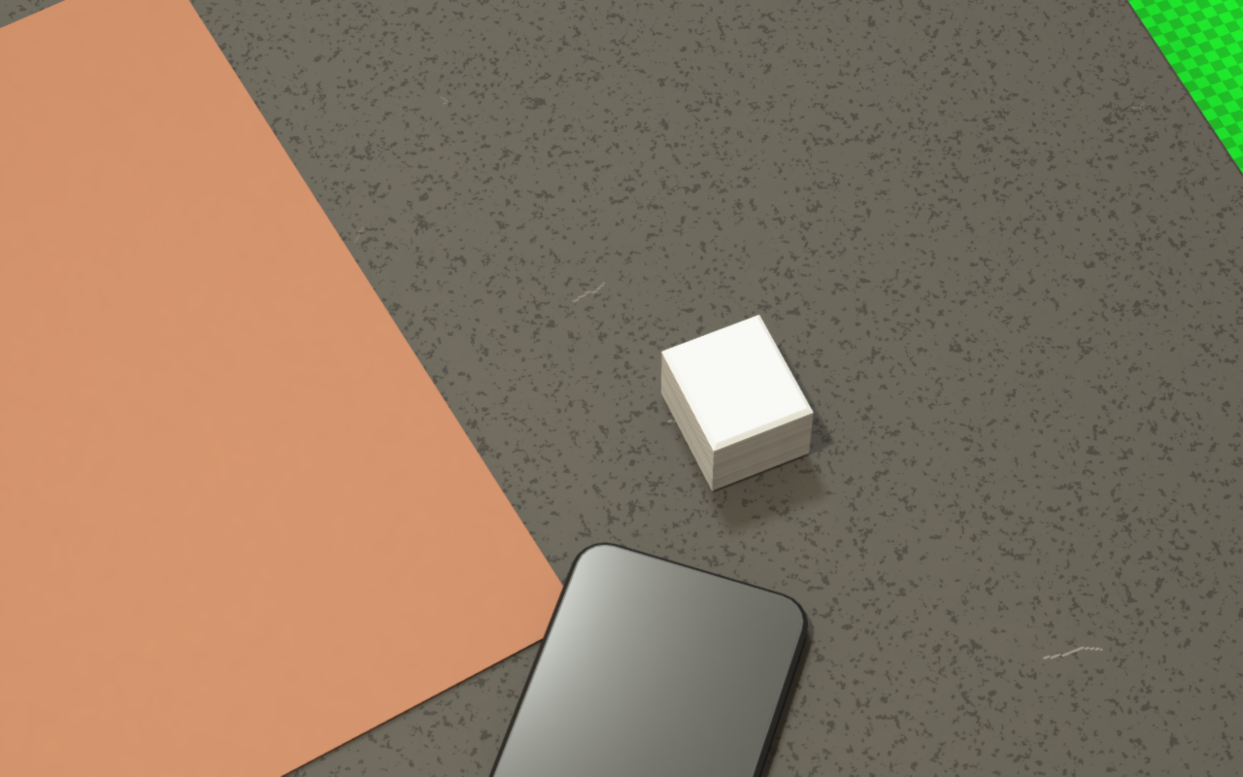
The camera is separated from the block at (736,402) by 74.1 cm.
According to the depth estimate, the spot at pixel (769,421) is 73.8 cm from the camera.
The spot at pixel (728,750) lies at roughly 70.5 cm from the camera.
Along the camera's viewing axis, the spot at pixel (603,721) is 71.0 cm out.
